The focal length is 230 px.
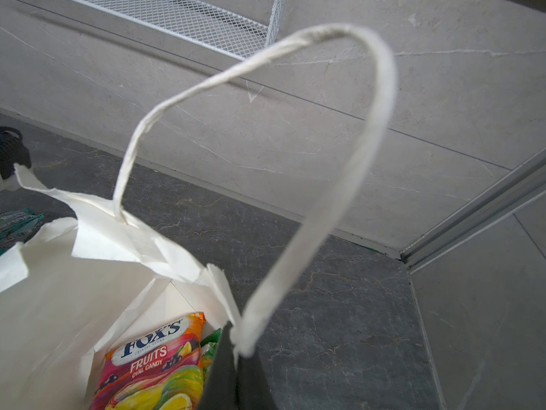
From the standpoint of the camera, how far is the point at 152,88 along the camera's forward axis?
39.8cm

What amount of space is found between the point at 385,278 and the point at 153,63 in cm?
58.2

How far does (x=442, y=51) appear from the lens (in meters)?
0.327

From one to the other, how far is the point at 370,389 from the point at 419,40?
0.454 m

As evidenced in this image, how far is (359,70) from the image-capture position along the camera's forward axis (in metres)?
0.350

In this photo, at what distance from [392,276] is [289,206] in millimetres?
248

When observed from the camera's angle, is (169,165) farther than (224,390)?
Yes

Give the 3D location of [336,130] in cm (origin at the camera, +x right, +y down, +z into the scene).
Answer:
(10.4, -12.0, 41.3)

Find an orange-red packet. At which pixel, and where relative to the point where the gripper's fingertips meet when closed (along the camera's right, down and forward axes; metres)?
(152, 357), offset (-0.114, 0.104, 0.137)

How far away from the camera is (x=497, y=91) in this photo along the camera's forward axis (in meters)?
0.352

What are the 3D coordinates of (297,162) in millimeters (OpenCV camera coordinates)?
(43, -79, 465)

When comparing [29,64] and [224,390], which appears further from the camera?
[29,64]

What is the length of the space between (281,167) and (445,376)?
456 mm

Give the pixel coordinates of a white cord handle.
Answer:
(350, 178)

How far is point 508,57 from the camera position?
12.85 inches

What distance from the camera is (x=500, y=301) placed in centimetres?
42.3

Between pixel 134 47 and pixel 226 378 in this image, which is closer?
pixel 226 378

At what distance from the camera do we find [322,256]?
487mm

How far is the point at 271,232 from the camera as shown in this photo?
0.483 metres
